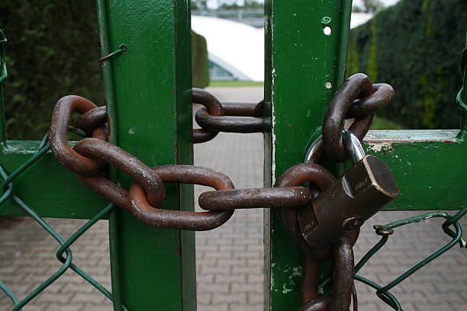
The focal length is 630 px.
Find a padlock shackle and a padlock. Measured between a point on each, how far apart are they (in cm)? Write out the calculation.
Padlock shackle: at (353, 146), depth ≈ 43.6 cm
Padlock: at (348, 199), depth ≈ 41.0 cm
Offset across the image ≈ 3.6 cm
Depth offset = 43.6 − 41.0 = 2.6 cm
Straight-line distance = √(offset across the image² + depth offset²) = √(3.6² + 2.6²) = 4.4 cm
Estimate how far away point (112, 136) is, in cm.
46.7
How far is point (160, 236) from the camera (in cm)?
48.5
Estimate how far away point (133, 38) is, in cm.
45.7
